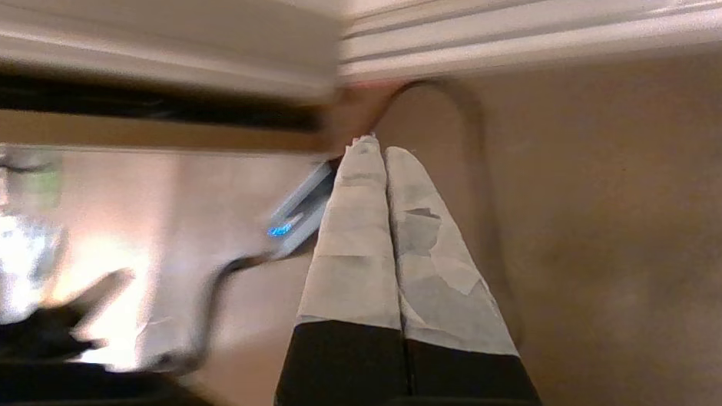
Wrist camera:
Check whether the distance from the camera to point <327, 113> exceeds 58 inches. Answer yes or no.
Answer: No
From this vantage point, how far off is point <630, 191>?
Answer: Depth: 24.8 inches.
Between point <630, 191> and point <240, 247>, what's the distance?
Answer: Close to 36.5 inches.
